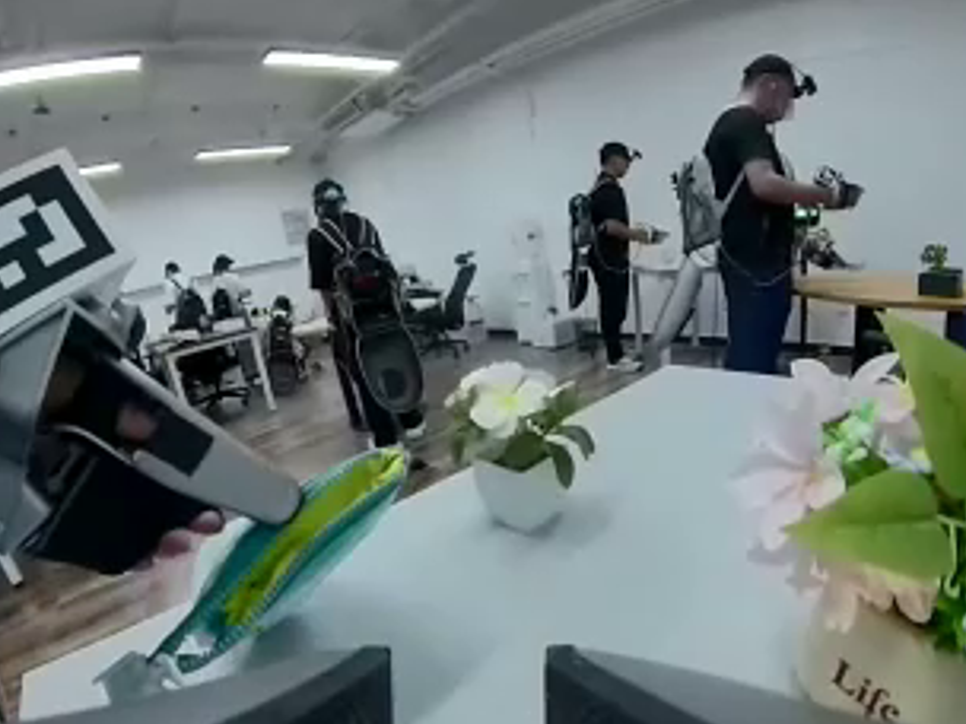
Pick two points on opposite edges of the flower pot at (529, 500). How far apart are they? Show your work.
Physical size ≈ 7.4 cm
Edge pixels: (481, 496), (564, 496)
Apparent size = 564 - 481 = 83 px
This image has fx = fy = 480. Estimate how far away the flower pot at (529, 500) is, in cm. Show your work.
Depth = focal length · physical size / apparent size = 480 · 7.4 / 83 = 42.8 cm
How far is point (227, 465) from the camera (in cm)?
18.4
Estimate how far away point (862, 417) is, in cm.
16.7
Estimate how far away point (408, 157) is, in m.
5.41
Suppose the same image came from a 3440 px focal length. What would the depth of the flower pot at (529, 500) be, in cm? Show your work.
Depth = focal length · physical size / apparent size = 3440 · 7.4 / 83 = 306.7 cm
